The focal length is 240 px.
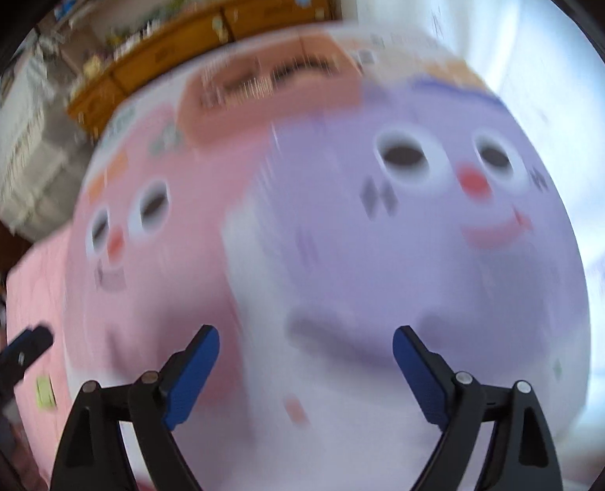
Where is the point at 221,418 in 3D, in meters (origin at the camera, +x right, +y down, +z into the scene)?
(-0.063, 0.132, 0.142)

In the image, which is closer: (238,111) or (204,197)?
(238,111)

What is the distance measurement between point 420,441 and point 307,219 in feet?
0.62

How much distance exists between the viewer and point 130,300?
0.19 metres

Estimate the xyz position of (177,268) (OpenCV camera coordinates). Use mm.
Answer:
(-109, 18, 189)

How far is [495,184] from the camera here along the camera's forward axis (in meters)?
0.16

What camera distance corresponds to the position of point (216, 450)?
132 millimetres

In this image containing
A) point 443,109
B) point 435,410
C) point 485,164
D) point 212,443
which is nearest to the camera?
point 435,410

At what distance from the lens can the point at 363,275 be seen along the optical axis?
159 millimetres

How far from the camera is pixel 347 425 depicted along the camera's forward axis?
0.13 metres

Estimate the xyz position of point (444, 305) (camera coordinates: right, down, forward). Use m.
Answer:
(0.098, 0.040, 0.141)

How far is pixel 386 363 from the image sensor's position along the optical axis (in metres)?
0.14

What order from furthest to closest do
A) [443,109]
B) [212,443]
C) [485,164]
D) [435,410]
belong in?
[443,109], [485,164], [212,443], [435,410]

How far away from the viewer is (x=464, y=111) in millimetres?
190

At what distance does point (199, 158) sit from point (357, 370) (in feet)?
0.80

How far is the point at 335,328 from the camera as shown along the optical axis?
0.15 meters

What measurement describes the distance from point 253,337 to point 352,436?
0.10 m

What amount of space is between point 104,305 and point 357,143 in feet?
1.03

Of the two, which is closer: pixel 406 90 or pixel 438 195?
pixel 438 195

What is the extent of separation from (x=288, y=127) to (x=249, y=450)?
28.5 centimetres

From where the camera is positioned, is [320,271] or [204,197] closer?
[320,271]

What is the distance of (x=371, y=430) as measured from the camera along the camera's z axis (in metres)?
0.12

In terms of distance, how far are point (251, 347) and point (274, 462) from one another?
9.7 centimetres
